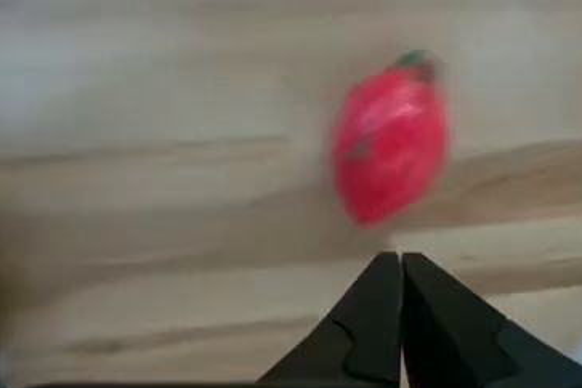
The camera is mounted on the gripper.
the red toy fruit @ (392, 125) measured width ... 4.8 centimeters
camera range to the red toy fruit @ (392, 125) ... 20.6 centimeters
